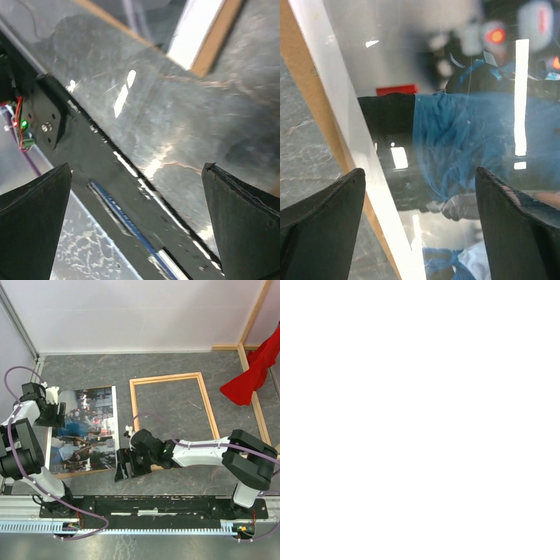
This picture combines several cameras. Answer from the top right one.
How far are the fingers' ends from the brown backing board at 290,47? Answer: The brown backing board at 290,47 is 98mm away.
